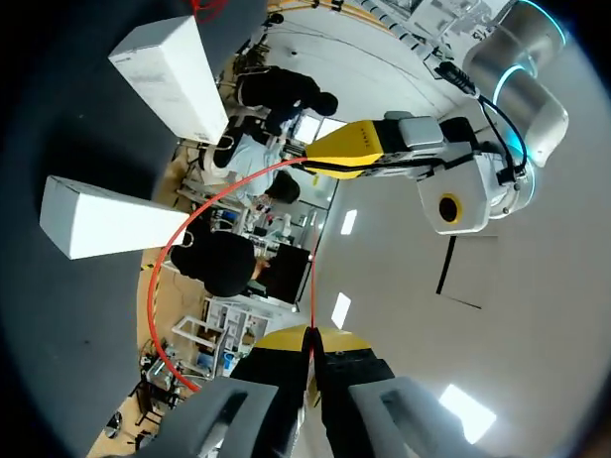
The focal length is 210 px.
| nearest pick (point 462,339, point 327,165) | Point 327,165 |
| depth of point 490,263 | 3.8 feet |
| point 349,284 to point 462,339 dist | 8.8 feet |
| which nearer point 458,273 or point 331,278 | Point 458,273 |
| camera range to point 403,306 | 6.9 feet |
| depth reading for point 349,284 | 12.4 feet |
